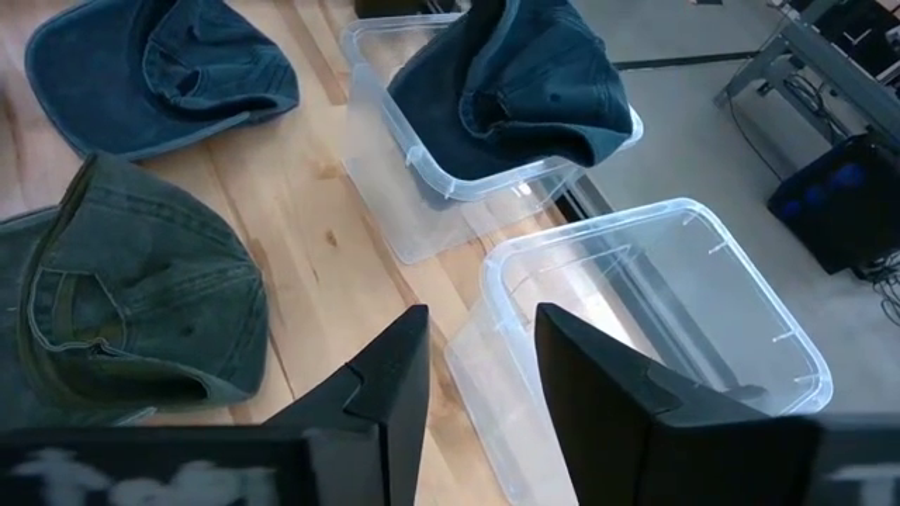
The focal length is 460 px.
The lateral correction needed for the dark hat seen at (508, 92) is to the right.
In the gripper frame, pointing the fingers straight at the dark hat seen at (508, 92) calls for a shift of 4.5 cm to the right and 4.6 cm up.
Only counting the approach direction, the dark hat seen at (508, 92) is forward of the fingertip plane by 36.5 cm.
